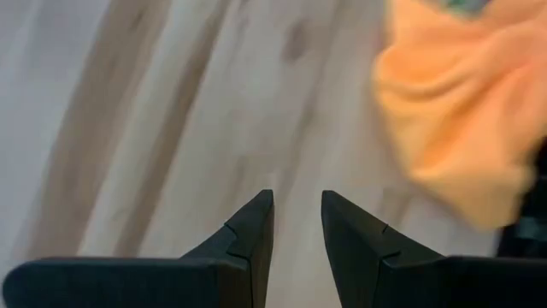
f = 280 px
Q1. Which one is closer up, the orange towel located at (453, 128) or the spot at (313, 205)?
A1. The orange towel located at (453, 128).

Q2. how far is the spot at (284, 66) from the orange towel located at (453, 128) in real life
Give it in centimeters.
A2. 14.0 cm.

Q3. distance from camera to the spot at (267, 83) (centimeters)?
A3. 23.8 cm.

Q4. What distance is the spot at (436, 53) from the camera at (centimeters)?
A4. 20.8 cm.

Q5. Camera-to-spot at (49, 20) range (centimeters)?
A5. 21.1 cm.

